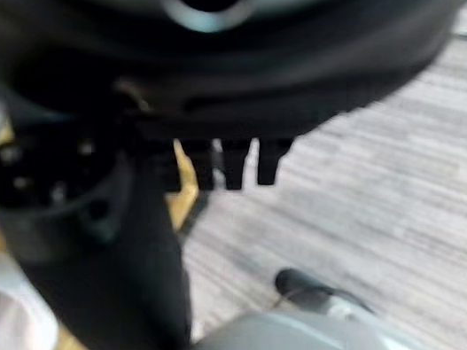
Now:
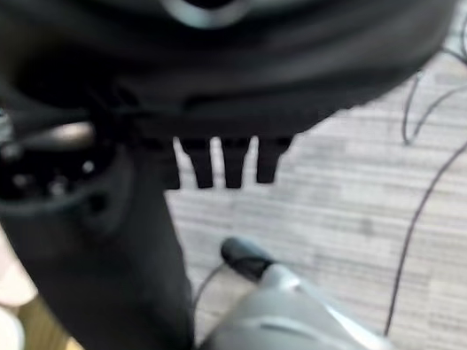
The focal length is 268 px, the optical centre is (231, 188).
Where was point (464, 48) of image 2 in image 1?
out of view
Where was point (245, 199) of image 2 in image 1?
[344, 158]
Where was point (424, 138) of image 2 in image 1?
out of view
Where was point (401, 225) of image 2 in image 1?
out of view
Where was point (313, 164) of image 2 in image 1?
[430, 136]
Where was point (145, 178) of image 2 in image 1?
on the gripper
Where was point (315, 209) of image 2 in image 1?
[421, 182]
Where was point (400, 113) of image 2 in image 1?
out of view
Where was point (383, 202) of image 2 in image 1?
out of view
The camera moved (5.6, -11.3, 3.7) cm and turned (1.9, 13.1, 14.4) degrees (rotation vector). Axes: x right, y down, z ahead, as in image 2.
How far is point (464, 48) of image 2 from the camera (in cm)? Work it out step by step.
Same point in image 1: out of view, so can't triangulate
Depth by eye ≈ 55.5 cm
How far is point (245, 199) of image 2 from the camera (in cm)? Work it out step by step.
Same point in image 1: (344, 158)
Lens distortion: small
Without the rotation = (344, 158) rotated by (-1.9, -13.1, -14.4) degrees = (268, 151)
Shift in y = 151 - 199 = -48 px
Pixels from centre = 151 - 188 = -37 px
Depth = (focal length × move down - pixels from centre × move ahead) / shift = (268 × (-11.3) - (-37) × 3.7) / (-48) = (-3028.4 - (-136.9)) / (-48) = -2891.5 / (-48) = 60.2 cm
